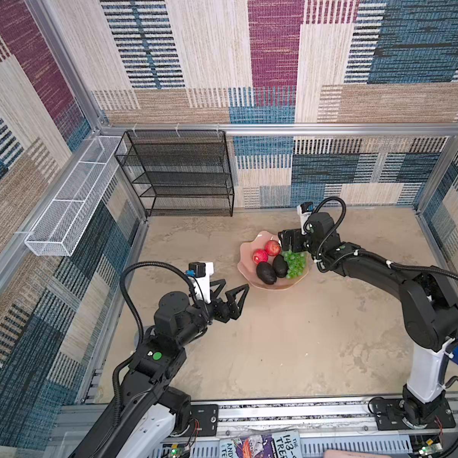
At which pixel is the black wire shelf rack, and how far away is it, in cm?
(170, 173), 112.4 cm
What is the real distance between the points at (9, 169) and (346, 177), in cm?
102.6
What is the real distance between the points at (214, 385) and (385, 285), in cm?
54.6
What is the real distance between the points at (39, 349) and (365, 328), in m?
0.89
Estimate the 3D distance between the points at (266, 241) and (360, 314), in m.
0.41
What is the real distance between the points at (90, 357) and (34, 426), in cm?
23.1
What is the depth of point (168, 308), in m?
0.55
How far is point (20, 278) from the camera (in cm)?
66.0
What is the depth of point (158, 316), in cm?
53.8
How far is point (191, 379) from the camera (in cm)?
81.9
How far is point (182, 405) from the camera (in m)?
0.66
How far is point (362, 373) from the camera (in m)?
0.82
